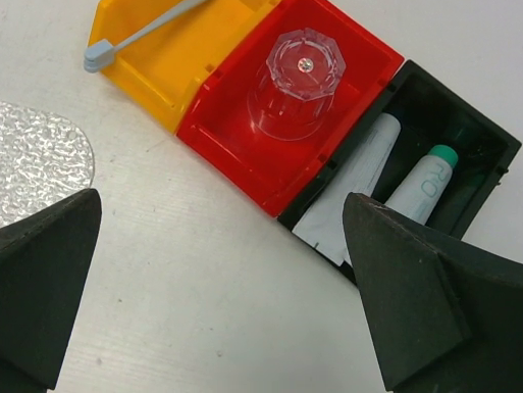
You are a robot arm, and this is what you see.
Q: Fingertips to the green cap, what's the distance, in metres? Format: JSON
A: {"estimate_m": 0.318}
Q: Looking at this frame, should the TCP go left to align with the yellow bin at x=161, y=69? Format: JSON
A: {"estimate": true}
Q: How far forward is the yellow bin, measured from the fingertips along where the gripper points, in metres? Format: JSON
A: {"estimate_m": 0.258}
